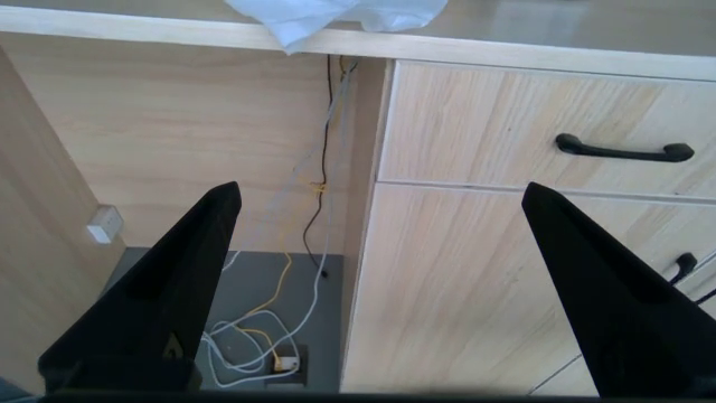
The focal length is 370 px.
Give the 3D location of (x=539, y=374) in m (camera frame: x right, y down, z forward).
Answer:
(0.371, 0.333, 0.787)

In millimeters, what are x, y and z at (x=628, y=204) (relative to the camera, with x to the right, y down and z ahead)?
(284, -10, 402)

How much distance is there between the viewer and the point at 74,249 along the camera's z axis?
1.015m

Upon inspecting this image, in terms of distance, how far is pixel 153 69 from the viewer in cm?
82.1

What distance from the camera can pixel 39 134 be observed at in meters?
0.888

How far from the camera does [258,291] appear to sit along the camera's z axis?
119.3cm

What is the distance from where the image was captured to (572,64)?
11.20 inches

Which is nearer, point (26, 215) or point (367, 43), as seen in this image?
point (367, 43)

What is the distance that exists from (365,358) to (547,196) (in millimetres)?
662

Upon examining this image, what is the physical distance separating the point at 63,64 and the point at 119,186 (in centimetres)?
36.3

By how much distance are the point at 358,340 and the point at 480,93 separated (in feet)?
1.605

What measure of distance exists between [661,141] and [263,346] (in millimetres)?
1039

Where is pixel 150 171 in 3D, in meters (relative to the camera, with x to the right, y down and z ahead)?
(-0.581, -0.116, 1.034)

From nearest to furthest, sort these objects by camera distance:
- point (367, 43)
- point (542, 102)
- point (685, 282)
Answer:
point (367, 43) → point (542, 102) → point (685, 282)

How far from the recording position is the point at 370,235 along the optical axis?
17.18 inches

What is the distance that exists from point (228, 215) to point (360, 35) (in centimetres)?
19.7

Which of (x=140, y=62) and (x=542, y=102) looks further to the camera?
(x=140, y=62)

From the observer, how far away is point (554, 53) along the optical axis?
0.910ft

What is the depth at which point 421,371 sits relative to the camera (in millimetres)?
768

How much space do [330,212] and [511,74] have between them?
0.881 meters

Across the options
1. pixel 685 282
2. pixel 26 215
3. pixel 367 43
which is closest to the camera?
pixel 367 43

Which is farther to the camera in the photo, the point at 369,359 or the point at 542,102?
the point at 369,359

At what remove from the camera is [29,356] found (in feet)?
2.981
